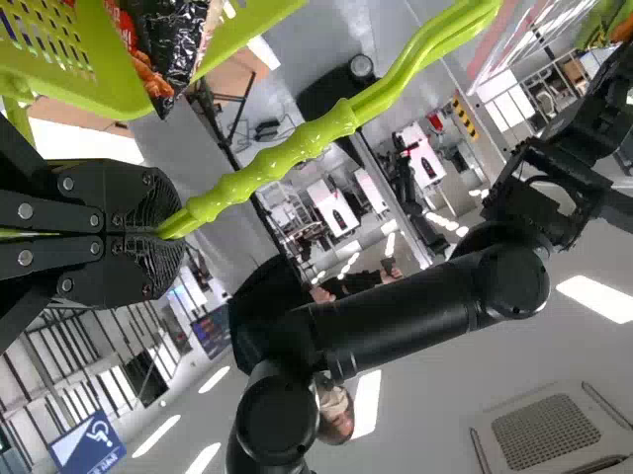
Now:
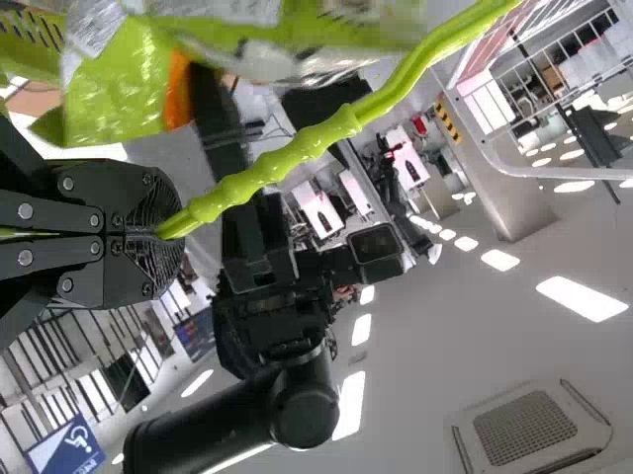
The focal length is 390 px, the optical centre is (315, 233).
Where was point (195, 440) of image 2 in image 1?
moved
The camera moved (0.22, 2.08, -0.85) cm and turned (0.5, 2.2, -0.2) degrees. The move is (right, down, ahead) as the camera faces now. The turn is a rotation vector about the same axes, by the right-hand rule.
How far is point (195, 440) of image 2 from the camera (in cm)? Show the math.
Match in image 1: it moved, so can't triangulate
Estimated depth ≈ 37.3 cm
